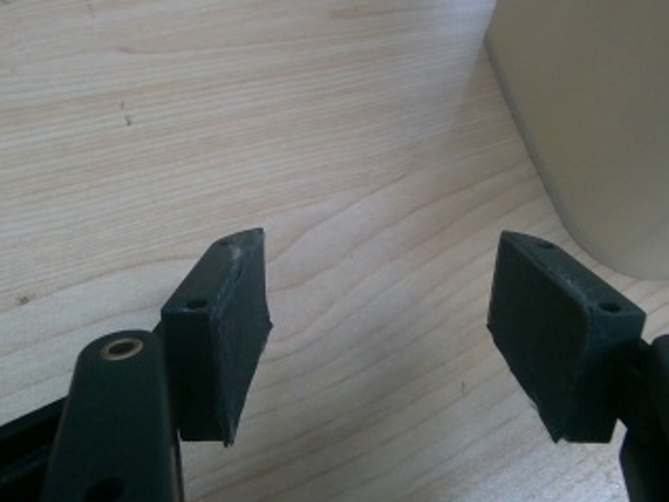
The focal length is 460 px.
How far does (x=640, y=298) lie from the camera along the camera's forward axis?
0.144 metres

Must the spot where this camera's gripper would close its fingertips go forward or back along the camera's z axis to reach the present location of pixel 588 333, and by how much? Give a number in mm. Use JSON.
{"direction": "back", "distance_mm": 42}

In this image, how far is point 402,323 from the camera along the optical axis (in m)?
0.132

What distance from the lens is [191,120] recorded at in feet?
0.537

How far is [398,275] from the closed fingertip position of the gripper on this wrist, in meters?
0.028

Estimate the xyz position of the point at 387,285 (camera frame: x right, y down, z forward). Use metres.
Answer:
(0.016, 0.010, 0.138)

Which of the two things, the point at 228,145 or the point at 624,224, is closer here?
the point at 624,224

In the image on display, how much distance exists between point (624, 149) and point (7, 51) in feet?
0.715

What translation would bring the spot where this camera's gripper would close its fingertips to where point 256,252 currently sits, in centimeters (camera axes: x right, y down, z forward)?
(-2.7, -0.7, -1.7)

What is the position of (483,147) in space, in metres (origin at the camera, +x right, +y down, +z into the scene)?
(0.056, -0.039, 0.171)

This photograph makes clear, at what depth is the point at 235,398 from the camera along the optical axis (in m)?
0.079

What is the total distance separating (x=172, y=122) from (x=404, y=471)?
0.136m

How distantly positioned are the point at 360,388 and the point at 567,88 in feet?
0.389

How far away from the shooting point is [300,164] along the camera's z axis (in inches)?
6.23

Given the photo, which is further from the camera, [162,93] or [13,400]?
[162,93]

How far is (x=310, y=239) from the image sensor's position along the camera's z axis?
0.471ft

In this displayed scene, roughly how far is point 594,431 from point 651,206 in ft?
0.270

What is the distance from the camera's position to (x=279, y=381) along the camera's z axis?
12.1 centimetres

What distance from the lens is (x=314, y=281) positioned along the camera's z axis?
13.7cm

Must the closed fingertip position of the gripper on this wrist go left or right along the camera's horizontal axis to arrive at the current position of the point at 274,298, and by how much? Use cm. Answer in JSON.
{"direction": "left", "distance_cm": 2.8}

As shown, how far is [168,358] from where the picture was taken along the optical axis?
7.2 centimetres

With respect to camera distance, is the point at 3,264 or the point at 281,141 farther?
the point at 281,141

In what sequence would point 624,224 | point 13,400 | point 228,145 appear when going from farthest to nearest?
point 228,145 > point 624,224 > point 13,400

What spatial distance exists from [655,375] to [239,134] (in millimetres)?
140

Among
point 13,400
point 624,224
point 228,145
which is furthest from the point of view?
point 228,145

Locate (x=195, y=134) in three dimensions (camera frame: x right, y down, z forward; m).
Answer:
(-0.049, -0.041, 0.161)

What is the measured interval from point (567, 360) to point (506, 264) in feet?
0.087
